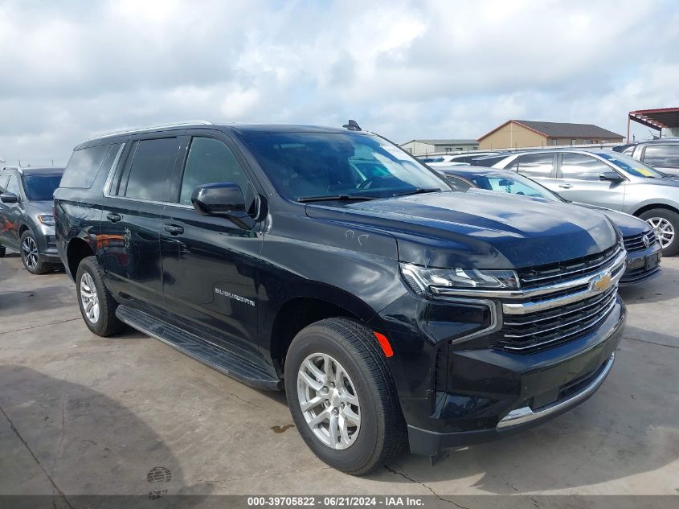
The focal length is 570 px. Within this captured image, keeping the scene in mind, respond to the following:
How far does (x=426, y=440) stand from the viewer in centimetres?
268

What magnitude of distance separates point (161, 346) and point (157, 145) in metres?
1.91

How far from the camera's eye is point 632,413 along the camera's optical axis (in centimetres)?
372

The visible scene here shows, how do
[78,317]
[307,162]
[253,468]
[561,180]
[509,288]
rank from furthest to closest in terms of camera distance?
[561,180] → [78,317] → [307,162] → [253,468] → [509,288]

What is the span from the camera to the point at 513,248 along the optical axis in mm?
2672

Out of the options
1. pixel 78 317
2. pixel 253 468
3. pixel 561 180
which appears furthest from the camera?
pixel 561 180

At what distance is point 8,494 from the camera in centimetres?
307

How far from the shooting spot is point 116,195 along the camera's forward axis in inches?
196

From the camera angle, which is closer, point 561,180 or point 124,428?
point 124,428

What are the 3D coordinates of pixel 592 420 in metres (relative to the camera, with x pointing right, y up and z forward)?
(1.61, -1.06, 3.64)

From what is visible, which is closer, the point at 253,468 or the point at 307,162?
the point at 253,468

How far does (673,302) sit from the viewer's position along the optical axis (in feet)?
20.5

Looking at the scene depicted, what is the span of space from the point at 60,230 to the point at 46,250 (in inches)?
136

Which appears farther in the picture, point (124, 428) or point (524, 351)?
point (124, 428)

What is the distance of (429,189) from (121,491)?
8.76 ft

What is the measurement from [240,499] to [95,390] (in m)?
1.99

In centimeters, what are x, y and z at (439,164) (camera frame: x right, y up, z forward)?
(186, 166, 1058)

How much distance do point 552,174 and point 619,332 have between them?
23.8ft

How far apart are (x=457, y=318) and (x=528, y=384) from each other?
0.46 metres

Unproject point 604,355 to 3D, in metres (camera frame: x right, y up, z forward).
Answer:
(1.44, -0.55, 3.11)

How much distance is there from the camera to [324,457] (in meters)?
3.16

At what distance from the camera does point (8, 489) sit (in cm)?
313

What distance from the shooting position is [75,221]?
5.58 meters
